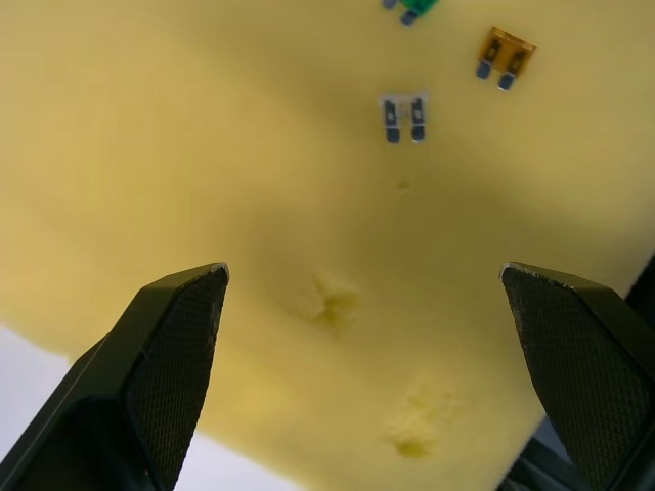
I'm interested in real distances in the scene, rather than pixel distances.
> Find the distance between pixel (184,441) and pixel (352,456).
10.2 centimeters
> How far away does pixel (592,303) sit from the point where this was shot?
7.2 centimeters
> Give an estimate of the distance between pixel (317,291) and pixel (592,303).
9.6 centimeters
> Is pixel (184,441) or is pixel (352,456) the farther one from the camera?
Pixel (352,456)
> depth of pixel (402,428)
15.7 centimeters
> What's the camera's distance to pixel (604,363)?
6.6 centimeters
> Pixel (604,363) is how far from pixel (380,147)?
10.8 centimeters
